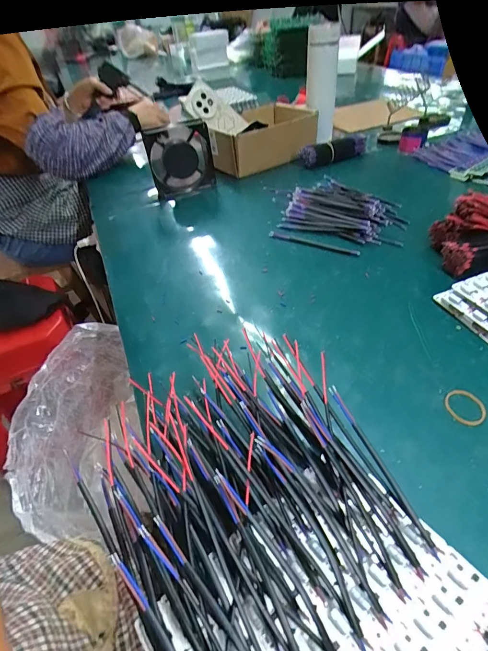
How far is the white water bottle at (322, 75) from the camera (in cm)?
82.1
